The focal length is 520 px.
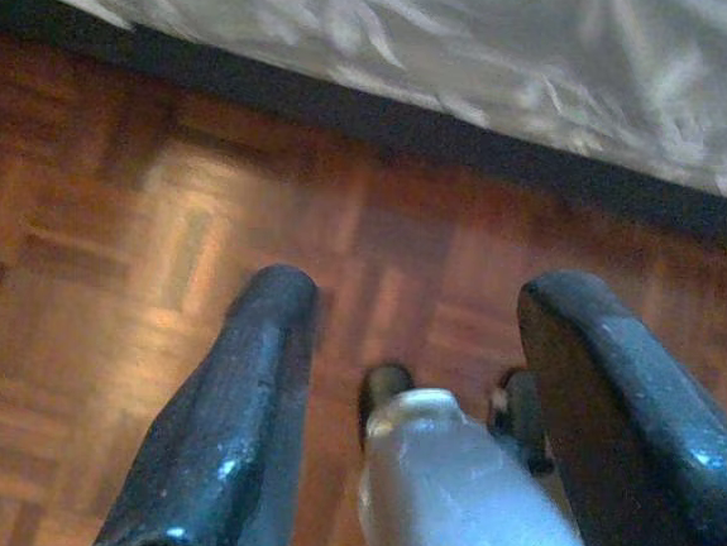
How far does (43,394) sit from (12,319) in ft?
0.313

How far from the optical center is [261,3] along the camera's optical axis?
0.381m

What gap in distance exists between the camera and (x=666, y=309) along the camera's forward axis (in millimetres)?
677

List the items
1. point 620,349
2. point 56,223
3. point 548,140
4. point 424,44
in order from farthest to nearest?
point 56,223 → point 548,140 → point 424,44 → point 620,349

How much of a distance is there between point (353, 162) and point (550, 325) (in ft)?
1.922

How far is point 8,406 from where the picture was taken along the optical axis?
59.5 centimetres

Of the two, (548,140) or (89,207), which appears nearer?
(548,140)

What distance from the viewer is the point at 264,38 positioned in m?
0.421

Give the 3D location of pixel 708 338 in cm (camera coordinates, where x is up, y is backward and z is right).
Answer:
(-9.0, -68.1, 47.4)

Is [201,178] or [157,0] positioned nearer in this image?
[157,0]

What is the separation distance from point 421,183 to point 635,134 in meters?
0.286

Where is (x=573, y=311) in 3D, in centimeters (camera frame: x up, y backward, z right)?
(-0.6, -8.1, 3.4)

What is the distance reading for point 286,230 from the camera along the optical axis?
0.641 m

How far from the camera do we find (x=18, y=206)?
61.4cm

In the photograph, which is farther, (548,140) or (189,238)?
(189,238)

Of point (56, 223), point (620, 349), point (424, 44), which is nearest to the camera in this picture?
point (620, 349)

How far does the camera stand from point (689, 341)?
67.8cm

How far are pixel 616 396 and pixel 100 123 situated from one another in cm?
69.1

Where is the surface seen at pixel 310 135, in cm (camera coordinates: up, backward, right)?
(17.3, -64.8, -6.7)

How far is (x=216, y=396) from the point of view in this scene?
6.2cm

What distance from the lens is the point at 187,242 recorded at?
0.628 m

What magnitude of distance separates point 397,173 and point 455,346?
0.235 m

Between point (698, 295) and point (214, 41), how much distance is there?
67.7 cm
